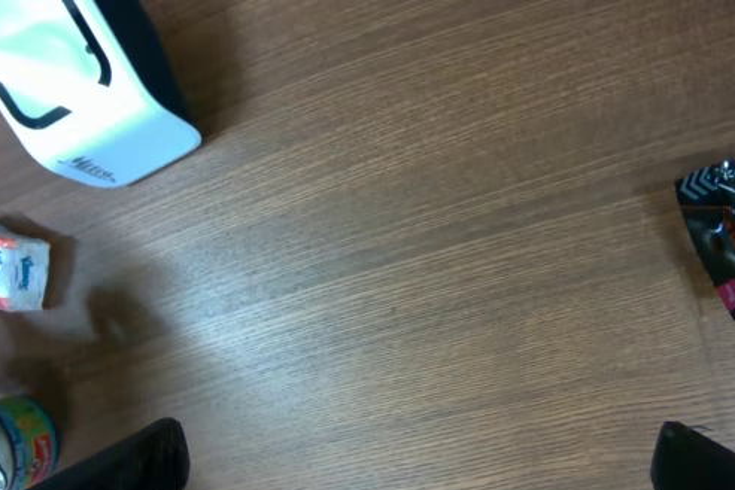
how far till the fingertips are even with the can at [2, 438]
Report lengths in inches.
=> 6.9 inches
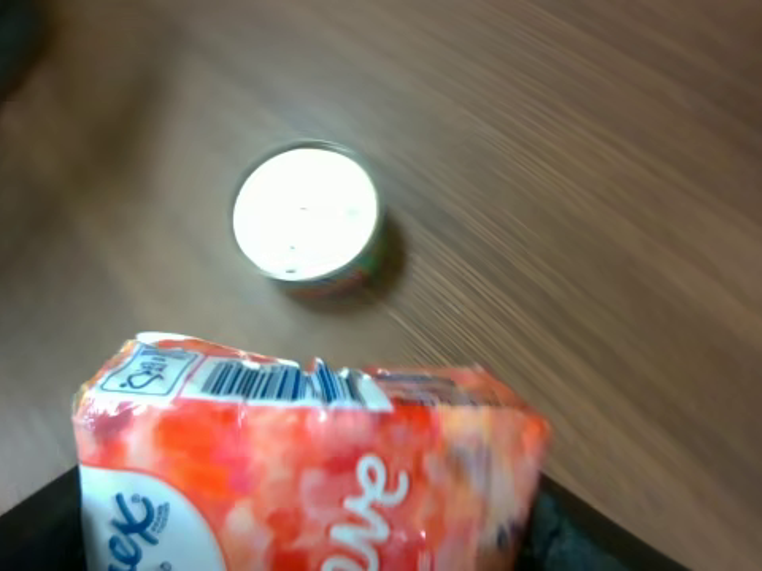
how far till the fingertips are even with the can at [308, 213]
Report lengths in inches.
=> 6.8 inches
